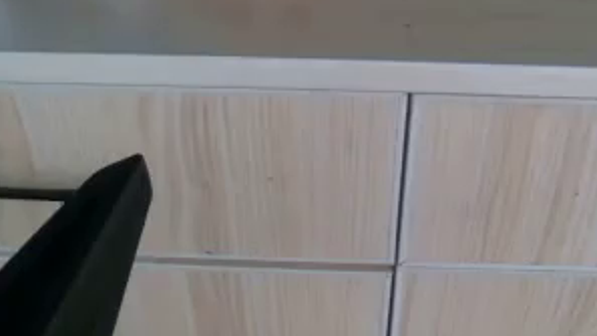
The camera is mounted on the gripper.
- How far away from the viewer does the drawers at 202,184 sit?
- About 40.3 cm.
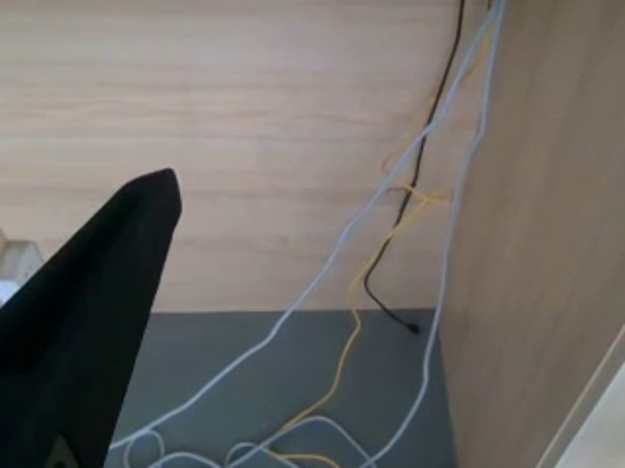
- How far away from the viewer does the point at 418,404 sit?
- About 108.7 cm.
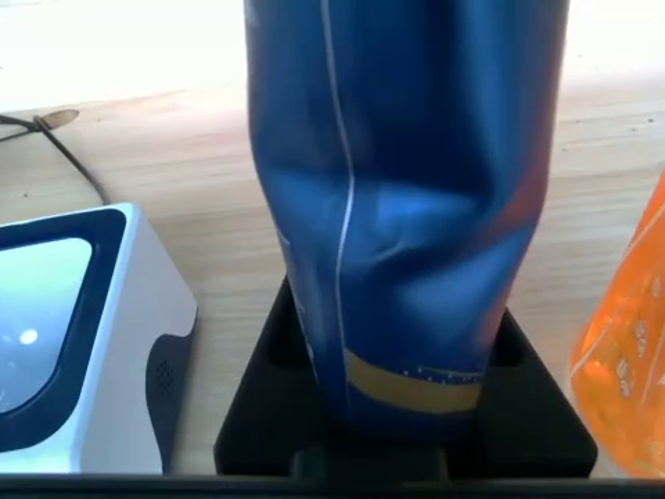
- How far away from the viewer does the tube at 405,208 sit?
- About 4.8 cm.
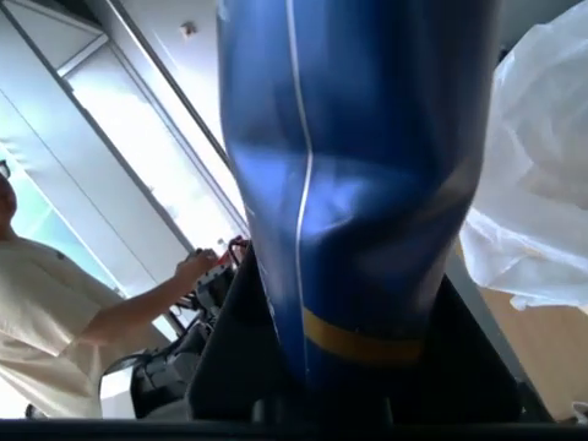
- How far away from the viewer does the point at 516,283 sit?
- About 28.5 cm.
